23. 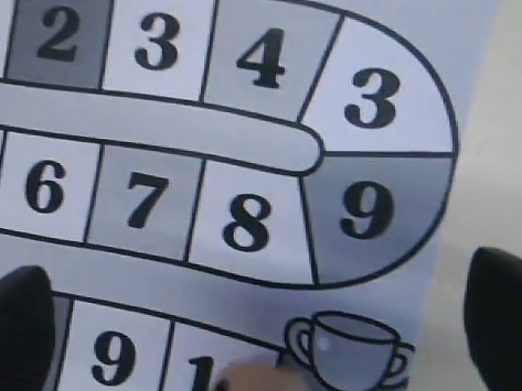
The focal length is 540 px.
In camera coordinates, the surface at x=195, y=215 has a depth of 22.3 centimetres.
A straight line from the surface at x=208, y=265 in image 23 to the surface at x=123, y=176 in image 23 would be 5.2 centimetres long.
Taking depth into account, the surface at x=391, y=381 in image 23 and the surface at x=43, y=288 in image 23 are 14.6 centimetres apart.
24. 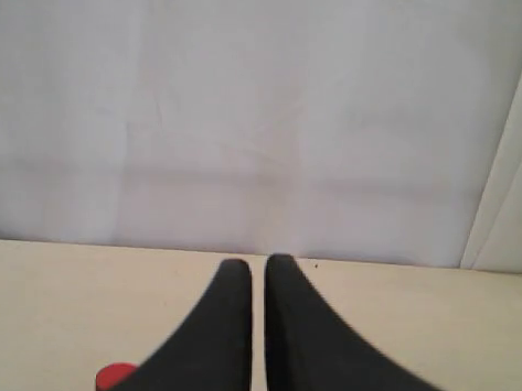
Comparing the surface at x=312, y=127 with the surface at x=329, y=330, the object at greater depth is the surface at x=312, y=127.
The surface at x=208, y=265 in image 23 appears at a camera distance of 22.3 centimetres.
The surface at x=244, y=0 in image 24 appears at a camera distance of 63.3 centimetres.
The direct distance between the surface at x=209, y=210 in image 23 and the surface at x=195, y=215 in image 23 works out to 0.6 centimetres.
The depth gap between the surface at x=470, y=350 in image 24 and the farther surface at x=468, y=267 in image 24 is 19.1 centimetres.
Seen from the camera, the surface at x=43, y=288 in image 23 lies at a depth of 11.2 centimetres.
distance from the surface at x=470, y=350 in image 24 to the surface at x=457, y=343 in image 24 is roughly 1.4 centimetres
